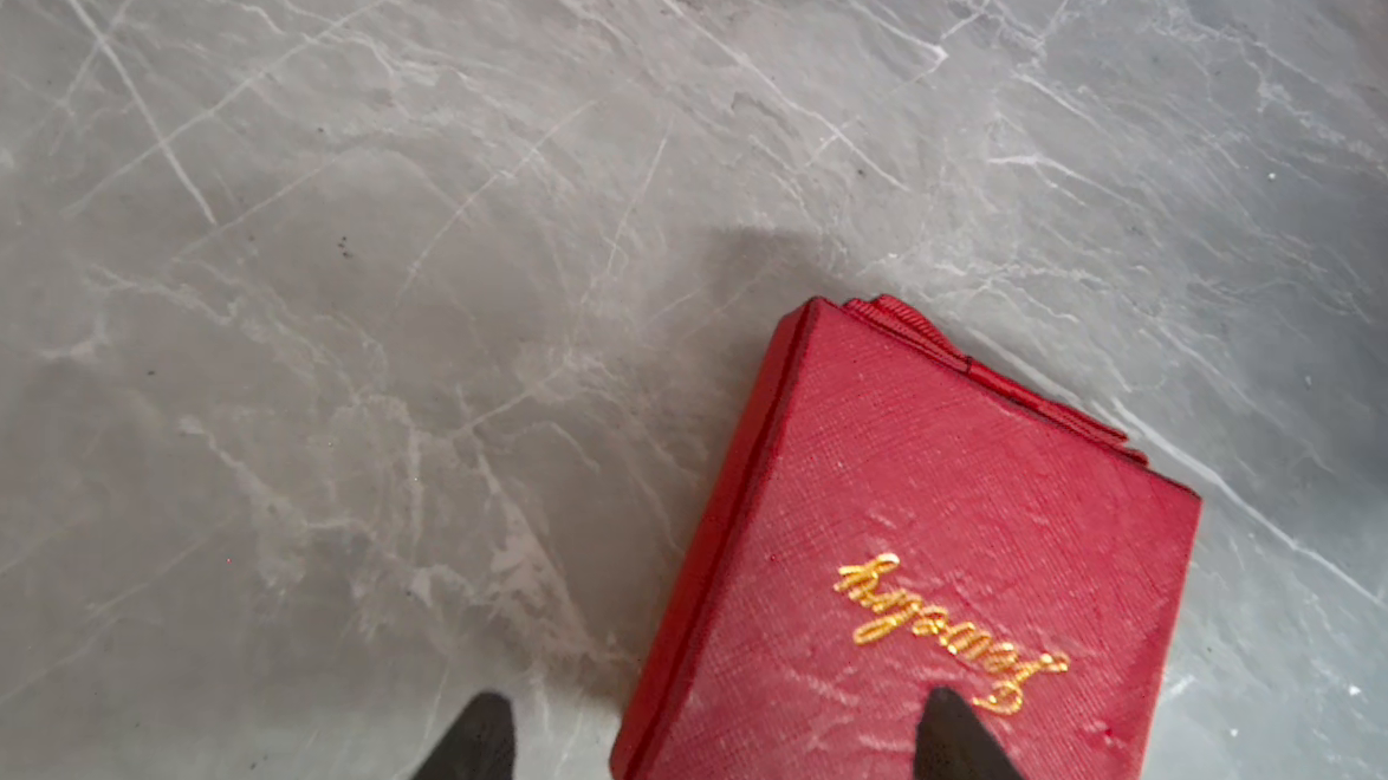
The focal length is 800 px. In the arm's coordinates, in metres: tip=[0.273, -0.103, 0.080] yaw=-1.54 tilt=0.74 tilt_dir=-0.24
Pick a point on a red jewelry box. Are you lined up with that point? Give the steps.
Red jewelry box: pixel (913, 608)
Spot straight below the gripper: (669, 668)
Gap right in the image ≈ 0.042 m
Gap up in the image ≈ 0.008 m
Image right, in the arm's axes = (cos(yaw), sin(yaw)) = (cos(-1.54), sin(-1.54)) = (0.031, -1.000)
Image up, in the arm's axes = (-sin(yaw), cos(yaw)) = (1.000, 0.031)
Move = gap right × image right + gap up × image up = 0.042 × (0.031, -1.000) + 0.008 × (1.000, 0.031) = (0.009, -0.042) m
Goal = tip + move = (0.273, -0.103) + (0.009, -0.042) = (0.282, -0.145) m
Distance to move = √(0.009² + (-0.042)²) = 0.043 m
Lined up (within 0.02 m)? 0.043 ≥ 0.02, so no
